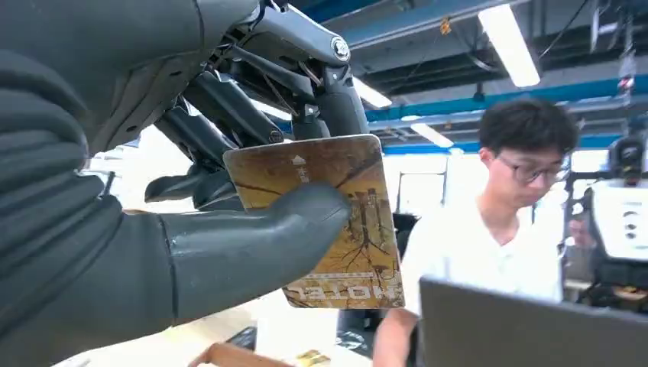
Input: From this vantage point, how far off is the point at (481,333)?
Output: ~279 millimetres.
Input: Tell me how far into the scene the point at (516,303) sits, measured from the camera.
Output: ~258 millimetres.
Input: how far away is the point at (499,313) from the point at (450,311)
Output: ~39 millimetres.
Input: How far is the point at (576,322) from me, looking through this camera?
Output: ~238 millimetres.
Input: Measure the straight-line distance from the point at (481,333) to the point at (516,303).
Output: ~42 millimetres.
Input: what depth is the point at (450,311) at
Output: ~289 millimetres.
